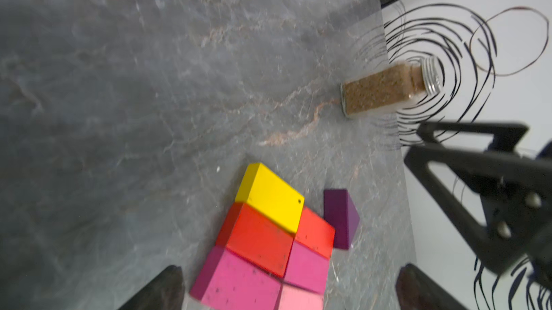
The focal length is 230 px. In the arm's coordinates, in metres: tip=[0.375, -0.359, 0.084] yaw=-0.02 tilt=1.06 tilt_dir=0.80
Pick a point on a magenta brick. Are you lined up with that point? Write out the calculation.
Magenta brick: at (233, 288)
Where the gripper would land if it went straight down: (194, 250)
Gap right in the image ≈ 0.019 m
Gap up in the image ≈ -0.022 m
Image right, in the arm's axes = (cos(yaw), sin(yaw)) = (cos(-0.02), sin(-0.02)) = (1.000, -0.020)
Image up, in the arm's axes = (-sin(yaw), cos(yaw)) = (0.020, 1.000)
Move = gap right × image right + gap up × image up = 0.019 × (1.000, -0.020) + (-0.022) × (0.020, 1.000) = (0.019, -0.022) m
Goal = tip + move = (0.375, -0.359) + (0.019, -0.022) = (0.394, -0.381) m
Distance to move = √(0.019² + (-0.022)²) = 0.029 m
Lined up (within 0.02 m)? 0.029 ≥ 0.02, so no
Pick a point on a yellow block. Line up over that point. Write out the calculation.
Yellow block: at (264, 191)
Where the gripper would land if it went straight down: (194, 250)
Gap right in the image ≈ 0.044 m
Gap up in the image ≈ 0.034 m
Image right, in the arm's axes = (cos(yaw), sin(yaw)) = (cos(-0.02), sin(-0.02)) = (1.000, -0.020)
Image up, in the arm's axes = (-sin(yaw), cos(yaw)) = (0.020, 1.000)
Move = gap right × image right + gap up × image up = 0.044 × (1.000, -0.020) + 0.034 × (0.020, 1.000) = (0.045, 0.033) m
Goal = tip + move = (0.375, -0.359) + (0.045, 0.033) = (0.420, -0.326) m
Distance to move = √(0.045² + 0.033²) = 0.056 m
Lined up to begin with (within 0.02 m)? 0.056 ≥ 0.02, so no
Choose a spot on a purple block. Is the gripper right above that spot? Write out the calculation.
Purple block: at (342, 215)
Where the gripper would land if it went straight down: (194, 250)
Gap right in the image ≈ 0.148 m
Gap up in the image ≈ 0.014 m
Image right, in the arm's axes = (cos(yaw), sin(yaw)) = (cos(-0.02), sin(-0.02)) = (1.000, -0.020)
Image up, in the arm's axes = (-sin(yaw), cos(yaw)) = (0.020, 1.000)
Move = gap right × image right + gap up × image up = 0.148 × (1.000, -0.020) + 0.014 × (0.020, 1.000) = (0.148, 0.011) m
Goal = tip + move = (0.375, -0.359) + (0.148, 0.011) = (0.523, -0.348) m
Distance to move = √(0.148² + 0.011²) = 0.148 m
Lined up (within 0.02 m)? 0.148 ≥ 0.02, so no
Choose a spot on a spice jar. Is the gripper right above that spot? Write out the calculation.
Spice jar: at (378, 94)
Where the gripper would land if it went straight down: (194, 250)
Gap right in the image ≈ 0.199 m
Gap up in the image ≈ 0.151 m
Image right, in the arm's axes = (cos(yaw), sin(yaw)) = (cos(-0.02), sin(-0.02)) = (1.000, -0.020)
Image up, in the arm's axes = (-sin(yaw), cos(yaw)) = (0.020, 1.000)
Move = gap right × image right + gap up × image up = 0.199 × (1.000, -0.020) + 0.151 × (0.020, 1.000) = (0.202, 0.147) m
Goal = tip + move = (0.375, -0.359) + (0.202, 0.147) = (0.577, -0.212) m
Distance to move = √(0.202² + 0.147²) = 0.250 m
Lined up (within 0.02 m)? 0.250 ≥ 0.02, so no
